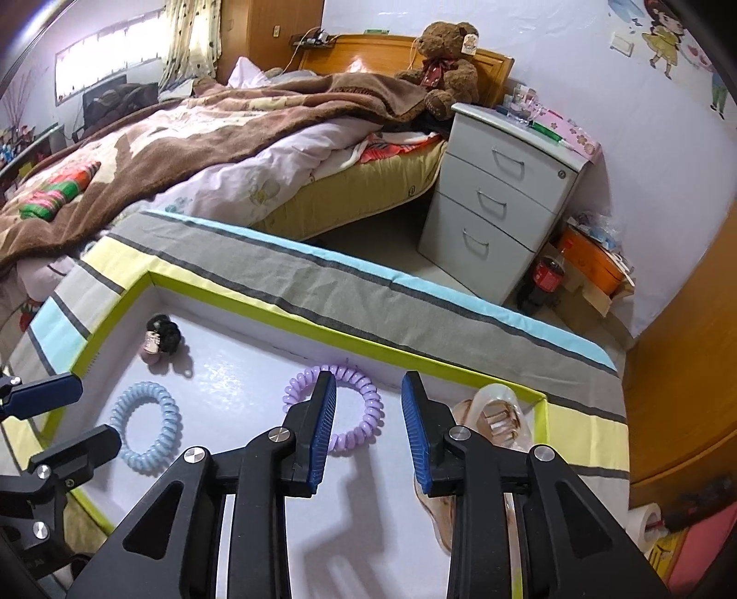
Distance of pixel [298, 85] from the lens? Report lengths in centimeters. 86.1 cm
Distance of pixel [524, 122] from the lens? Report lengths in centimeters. 65.9 cm
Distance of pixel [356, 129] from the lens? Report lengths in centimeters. 64.3 cm
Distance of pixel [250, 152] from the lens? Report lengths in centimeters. 50.1 cm
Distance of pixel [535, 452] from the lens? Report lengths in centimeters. 6.2 cm
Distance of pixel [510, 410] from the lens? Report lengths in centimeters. 12.6 cm
